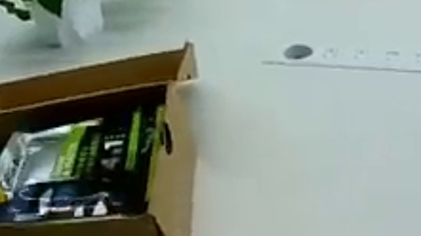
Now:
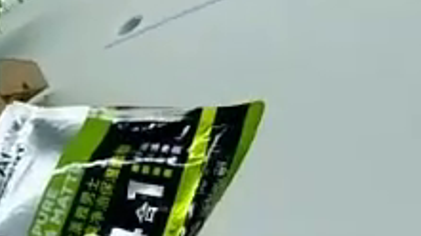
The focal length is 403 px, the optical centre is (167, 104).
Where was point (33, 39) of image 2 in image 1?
[166, 11]
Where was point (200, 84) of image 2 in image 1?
[378, 156]
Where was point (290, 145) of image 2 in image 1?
out of view
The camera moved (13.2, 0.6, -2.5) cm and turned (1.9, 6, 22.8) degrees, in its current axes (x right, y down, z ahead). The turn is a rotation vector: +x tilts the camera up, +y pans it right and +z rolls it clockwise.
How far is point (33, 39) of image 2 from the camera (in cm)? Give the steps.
Match in image 1: (166, 11)
Lens distortion: too large to triangulate
Depth by eye ≈ 82.5 cm
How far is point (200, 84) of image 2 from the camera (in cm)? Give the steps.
Match in image 1: (378, 156)
Lens distortion: too large to triangulate
Depth by eye ≈ 37.1 cm
